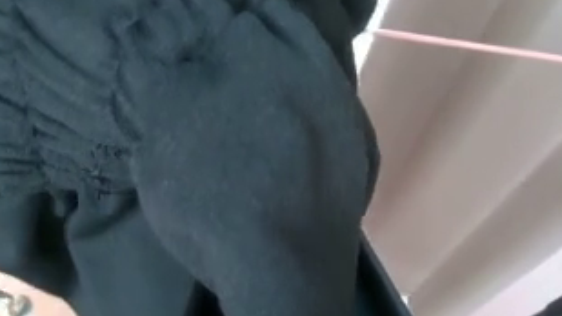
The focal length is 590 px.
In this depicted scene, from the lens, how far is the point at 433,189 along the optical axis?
94.1 cm

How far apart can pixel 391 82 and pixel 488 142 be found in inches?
6.56

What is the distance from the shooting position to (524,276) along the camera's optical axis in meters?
0.859

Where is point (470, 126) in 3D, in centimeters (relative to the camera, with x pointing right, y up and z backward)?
(25.6, 4.1, -83.0)

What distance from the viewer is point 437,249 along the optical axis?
1084mm

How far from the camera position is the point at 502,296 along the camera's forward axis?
0.918 metres

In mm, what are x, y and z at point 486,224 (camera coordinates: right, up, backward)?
(335, -111, -980)

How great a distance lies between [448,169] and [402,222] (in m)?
0.170

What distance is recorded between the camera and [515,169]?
87.3 centimetres

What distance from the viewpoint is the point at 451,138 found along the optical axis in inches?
34.65

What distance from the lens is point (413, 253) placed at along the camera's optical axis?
1105 mm

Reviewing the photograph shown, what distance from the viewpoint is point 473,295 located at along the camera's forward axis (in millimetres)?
993

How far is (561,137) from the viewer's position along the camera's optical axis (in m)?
0.804

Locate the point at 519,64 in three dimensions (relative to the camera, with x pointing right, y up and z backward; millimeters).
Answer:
(276, 107, -720)
